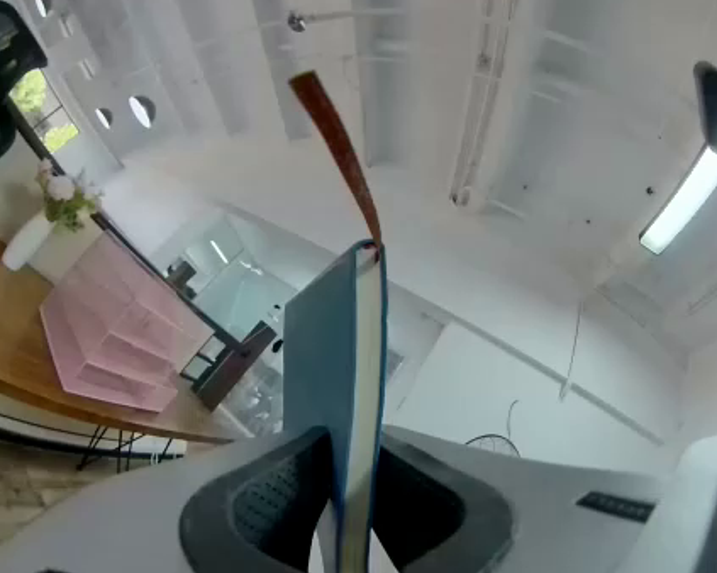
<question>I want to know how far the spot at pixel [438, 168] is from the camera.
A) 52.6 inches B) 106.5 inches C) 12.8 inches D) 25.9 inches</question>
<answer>B</answer>
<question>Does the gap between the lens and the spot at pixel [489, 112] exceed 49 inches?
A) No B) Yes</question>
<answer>B</answer>
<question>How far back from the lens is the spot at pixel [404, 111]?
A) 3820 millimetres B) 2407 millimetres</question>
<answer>B</answer>
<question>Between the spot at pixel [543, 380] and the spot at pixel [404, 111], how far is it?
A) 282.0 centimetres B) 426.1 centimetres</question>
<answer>A</answer>
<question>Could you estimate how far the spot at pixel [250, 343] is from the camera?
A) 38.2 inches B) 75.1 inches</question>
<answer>B</answer>
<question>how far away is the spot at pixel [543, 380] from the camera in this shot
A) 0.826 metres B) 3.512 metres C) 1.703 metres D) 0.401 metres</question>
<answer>C</answer>
